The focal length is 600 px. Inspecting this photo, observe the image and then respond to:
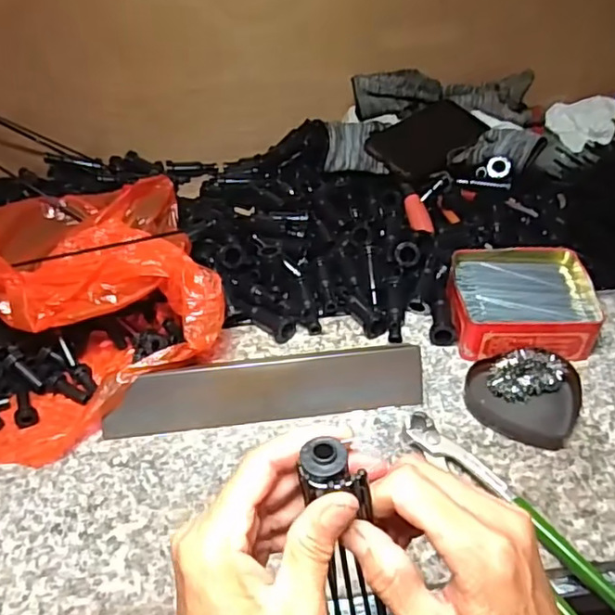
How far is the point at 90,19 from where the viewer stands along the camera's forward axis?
656 millimetres

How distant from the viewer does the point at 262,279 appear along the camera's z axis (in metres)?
0.602

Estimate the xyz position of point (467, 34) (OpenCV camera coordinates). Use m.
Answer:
(0.203, -0.344, 0.765)

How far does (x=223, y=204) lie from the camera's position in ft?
2.363

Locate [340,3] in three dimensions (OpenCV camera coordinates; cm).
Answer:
(3.8, -34.9, 69.5)

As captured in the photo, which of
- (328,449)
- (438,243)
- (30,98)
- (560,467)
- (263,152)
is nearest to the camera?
(328,449)

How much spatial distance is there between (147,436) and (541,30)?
682 mm

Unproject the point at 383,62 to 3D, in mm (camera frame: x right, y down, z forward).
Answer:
(95, -307, 759)

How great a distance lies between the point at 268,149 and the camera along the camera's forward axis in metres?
0.788

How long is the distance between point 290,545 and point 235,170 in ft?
2.027

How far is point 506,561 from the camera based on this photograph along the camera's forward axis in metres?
0.227

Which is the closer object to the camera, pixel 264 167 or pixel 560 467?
pixel 560 467

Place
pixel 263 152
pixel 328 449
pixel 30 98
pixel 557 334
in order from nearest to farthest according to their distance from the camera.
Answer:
pixel 328 449, pixel 557 334, pixel 30 98, pixel 263 152

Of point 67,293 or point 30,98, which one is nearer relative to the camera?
point 67,293

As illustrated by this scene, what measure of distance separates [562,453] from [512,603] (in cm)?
28.5

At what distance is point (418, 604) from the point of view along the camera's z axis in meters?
0.237

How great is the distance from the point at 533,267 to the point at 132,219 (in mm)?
391

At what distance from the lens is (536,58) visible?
80.1 cm

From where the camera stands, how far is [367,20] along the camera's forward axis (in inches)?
28.15

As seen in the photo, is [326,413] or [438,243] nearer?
[326,413]

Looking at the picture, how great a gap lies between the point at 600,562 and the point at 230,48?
631 millimetres

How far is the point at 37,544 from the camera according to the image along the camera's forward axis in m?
0.437

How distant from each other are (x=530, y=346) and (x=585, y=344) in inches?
1.96
